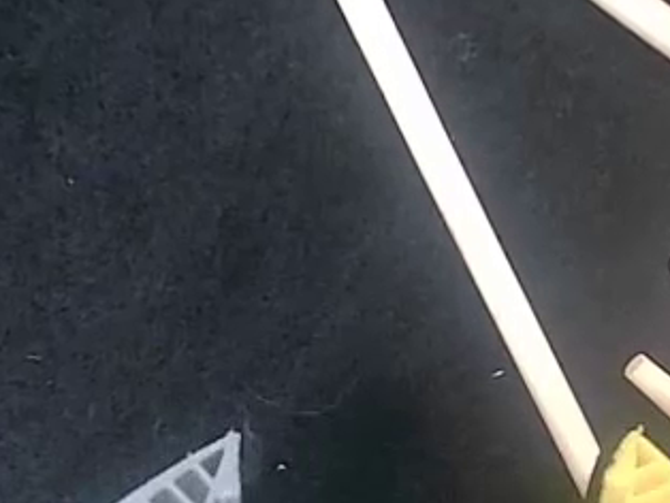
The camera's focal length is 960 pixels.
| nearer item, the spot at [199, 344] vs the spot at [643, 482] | the spot at [643, 482] |
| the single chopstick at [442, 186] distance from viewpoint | 14.5 centimetres |
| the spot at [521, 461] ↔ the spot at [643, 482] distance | 3.0 centimetres |
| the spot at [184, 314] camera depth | 14.5 centimetres |
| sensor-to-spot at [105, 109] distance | 14.5 centimetres |
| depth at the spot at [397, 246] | 14.5 centimetres |
